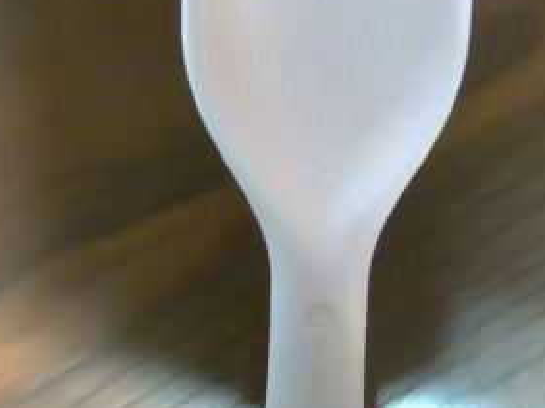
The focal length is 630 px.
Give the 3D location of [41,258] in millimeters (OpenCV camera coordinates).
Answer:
(-37, 9, 103)

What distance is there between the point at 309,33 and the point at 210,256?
0.122ft

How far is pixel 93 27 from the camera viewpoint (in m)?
0.093

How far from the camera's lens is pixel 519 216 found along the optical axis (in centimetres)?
9.2

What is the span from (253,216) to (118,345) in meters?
0.033

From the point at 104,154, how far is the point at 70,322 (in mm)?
29

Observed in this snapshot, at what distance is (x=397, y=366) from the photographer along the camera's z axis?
3.93 inches

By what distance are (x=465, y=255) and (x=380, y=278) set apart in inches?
0.53

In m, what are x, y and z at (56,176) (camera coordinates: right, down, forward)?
(-0.033, -0.004, 0.099)

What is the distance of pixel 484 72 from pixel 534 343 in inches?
1.71

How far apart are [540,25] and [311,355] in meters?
0.057

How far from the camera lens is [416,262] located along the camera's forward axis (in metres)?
0.096

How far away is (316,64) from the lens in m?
0.085

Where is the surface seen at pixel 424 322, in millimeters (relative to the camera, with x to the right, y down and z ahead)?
(24, 19, 98)

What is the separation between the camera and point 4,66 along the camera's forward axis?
0.316ft

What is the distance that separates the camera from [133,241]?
0.328 feet

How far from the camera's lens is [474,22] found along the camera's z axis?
0.286 feet

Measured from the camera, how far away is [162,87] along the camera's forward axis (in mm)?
94
